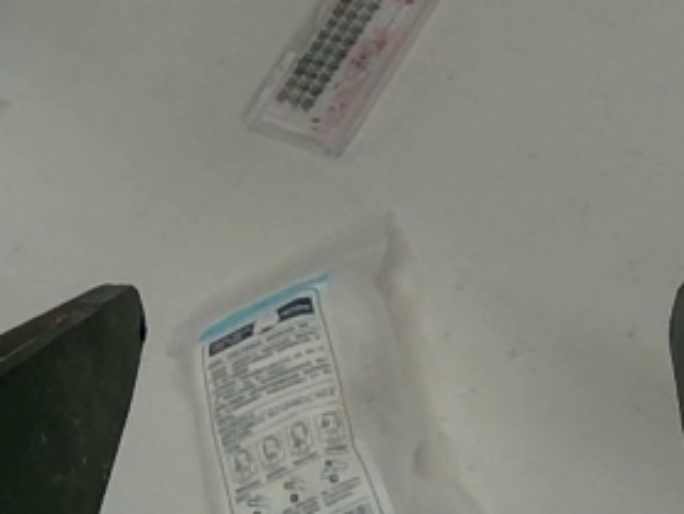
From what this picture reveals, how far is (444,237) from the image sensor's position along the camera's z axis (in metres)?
0.425

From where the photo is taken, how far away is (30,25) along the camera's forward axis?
2.121ft

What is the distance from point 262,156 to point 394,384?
164 millimetres

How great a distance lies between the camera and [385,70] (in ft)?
1.596

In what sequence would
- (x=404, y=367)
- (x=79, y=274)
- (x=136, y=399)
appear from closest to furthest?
(x=404, y=367), (x=136, y=399), (x=79, y=274)

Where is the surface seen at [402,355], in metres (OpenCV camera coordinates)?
(0.026, 0.040, 0.402)

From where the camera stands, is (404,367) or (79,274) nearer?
(404,367)

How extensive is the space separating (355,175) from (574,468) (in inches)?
7.06

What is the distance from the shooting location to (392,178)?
1.485 ft

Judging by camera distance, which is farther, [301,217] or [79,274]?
[79,274]

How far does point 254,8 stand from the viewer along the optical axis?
0.555m

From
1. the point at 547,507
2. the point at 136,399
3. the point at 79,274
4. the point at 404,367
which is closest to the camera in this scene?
the point at 547,507

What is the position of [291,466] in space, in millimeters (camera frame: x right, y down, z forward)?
(-17, 75, 358)

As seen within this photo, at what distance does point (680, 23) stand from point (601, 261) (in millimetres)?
123

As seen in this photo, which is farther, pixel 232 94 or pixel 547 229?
pixel 232 94

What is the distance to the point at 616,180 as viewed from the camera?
398 mm

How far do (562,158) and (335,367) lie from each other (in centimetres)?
13.6

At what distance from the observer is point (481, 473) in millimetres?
369

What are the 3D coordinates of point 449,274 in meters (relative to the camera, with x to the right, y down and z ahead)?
(0.047, 0.007, 0.416)

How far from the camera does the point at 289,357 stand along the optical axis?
0.380 meters

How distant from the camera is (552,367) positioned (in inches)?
14.74

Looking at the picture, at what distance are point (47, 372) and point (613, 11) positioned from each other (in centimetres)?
37.9
